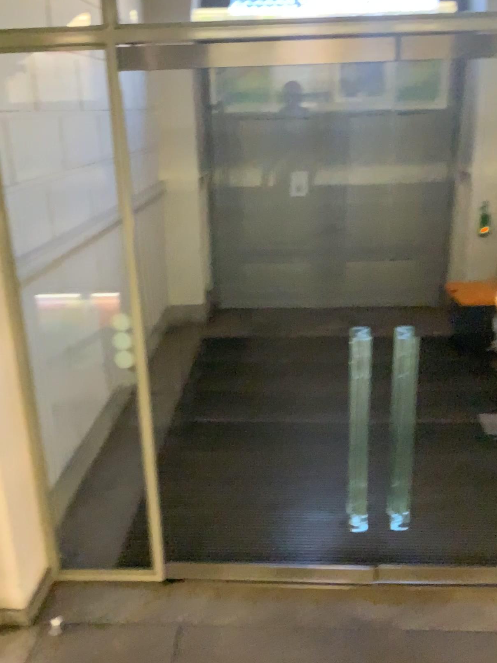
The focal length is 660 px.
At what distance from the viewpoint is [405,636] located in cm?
343

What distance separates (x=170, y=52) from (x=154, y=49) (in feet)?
0.23

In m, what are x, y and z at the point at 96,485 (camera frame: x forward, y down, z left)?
(4.89, 1.13, 1.12)

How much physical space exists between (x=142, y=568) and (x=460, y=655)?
182cm

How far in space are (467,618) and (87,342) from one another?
123 inches

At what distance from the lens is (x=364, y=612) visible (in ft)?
11.8

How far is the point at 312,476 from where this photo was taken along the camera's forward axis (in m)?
4.95

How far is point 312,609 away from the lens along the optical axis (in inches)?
143

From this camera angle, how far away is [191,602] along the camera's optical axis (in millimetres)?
3713

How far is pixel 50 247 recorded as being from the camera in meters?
4.27

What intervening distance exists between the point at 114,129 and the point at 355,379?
173cm

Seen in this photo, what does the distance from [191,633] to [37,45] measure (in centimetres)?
299

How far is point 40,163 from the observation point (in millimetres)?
4075

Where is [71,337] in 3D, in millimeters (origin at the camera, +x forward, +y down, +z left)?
(4690, 39, 1247)

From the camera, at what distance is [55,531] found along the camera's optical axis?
4.29 meters

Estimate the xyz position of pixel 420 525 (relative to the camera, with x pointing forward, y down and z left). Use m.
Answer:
(4.34, 1.28, -1.13)

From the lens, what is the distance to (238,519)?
14.6 ft
